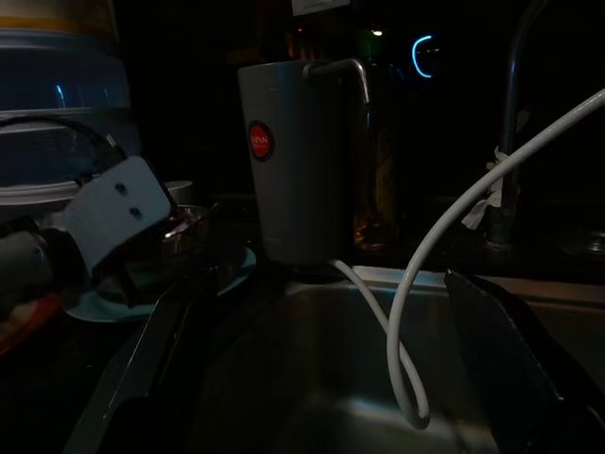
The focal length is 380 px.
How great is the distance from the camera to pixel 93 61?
0.543m

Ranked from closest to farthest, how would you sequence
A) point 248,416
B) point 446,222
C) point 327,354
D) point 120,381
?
point 120,381
point 446,222
point 248,416
point 327,354

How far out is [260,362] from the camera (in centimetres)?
41.3

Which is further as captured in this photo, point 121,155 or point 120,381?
point 121,155

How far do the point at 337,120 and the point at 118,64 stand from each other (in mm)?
368

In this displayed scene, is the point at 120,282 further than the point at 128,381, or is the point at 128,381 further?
the point at 120,282

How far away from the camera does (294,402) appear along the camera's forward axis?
1.544 feet

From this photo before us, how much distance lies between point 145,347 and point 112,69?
24.13 inches

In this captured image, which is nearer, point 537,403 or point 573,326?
point 537,403

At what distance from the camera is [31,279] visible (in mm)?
249

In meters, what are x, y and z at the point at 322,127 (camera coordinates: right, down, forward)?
(0.022, -0.105, 0.423)

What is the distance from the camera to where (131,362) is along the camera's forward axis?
6.8 cm

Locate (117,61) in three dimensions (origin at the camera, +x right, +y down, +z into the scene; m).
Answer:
(-0.278, -0.241, 0.571)

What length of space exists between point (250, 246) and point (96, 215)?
290 mm

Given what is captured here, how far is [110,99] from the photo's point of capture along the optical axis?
0.573 m

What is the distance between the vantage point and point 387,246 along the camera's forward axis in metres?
0.496

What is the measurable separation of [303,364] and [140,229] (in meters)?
0.294

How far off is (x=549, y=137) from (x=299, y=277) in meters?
0.307

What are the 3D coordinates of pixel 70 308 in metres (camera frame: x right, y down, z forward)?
(-0.232, 0.086, 0.378)

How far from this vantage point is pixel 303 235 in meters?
0.458

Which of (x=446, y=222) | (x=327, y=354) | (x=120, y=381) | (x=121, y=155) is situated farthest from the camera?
(x=327, y=354)

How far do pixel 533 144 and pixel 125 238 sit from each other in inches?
12.89

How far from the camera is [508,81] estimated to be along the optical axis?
0.397 m
